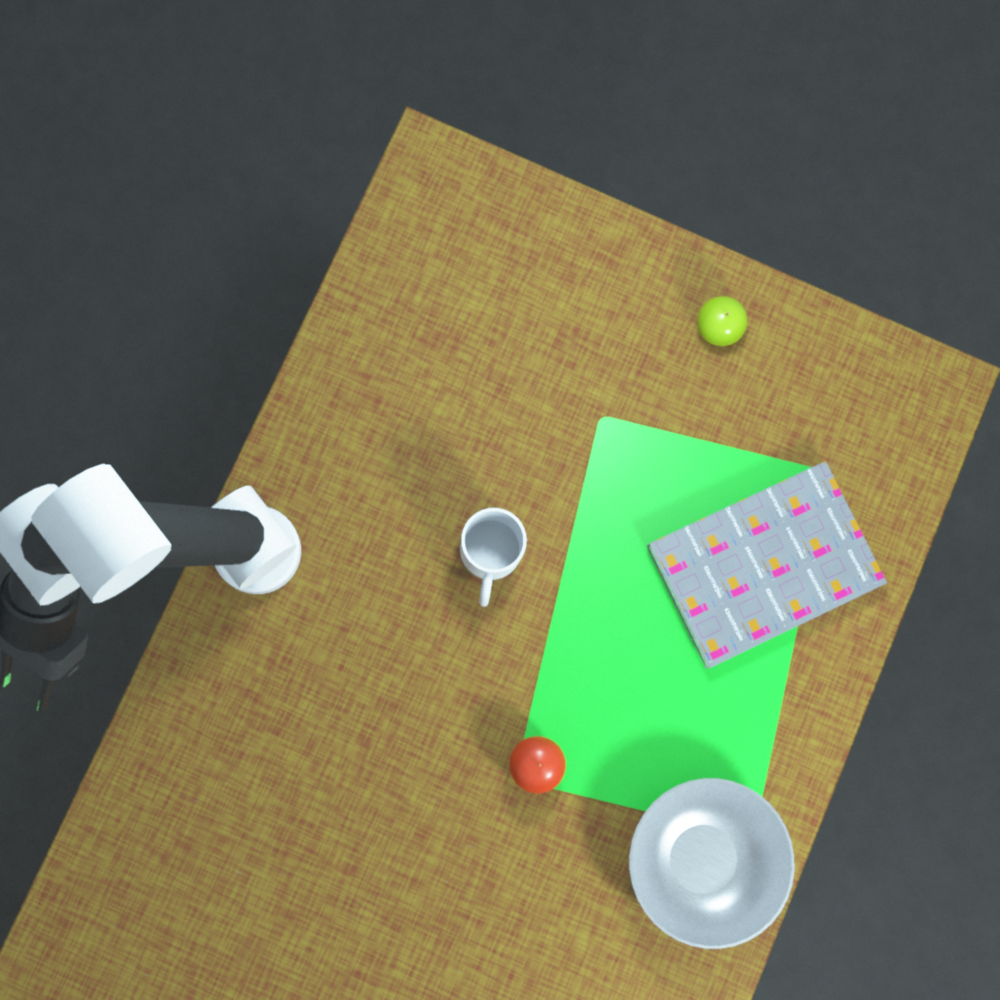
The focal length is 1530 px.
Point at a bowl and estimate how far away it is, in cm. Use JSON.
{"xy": [711, 863], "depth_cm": 178.9}
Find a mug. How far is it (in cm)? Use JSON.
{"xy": [492, 546], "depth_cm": 183.5}
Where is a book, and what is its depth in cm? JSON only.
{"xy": [766, 564], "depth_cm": 182.6}
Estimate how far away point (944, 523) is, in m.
2.813
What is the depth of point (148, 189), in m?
2.833
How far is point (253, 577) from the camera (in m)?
1.679
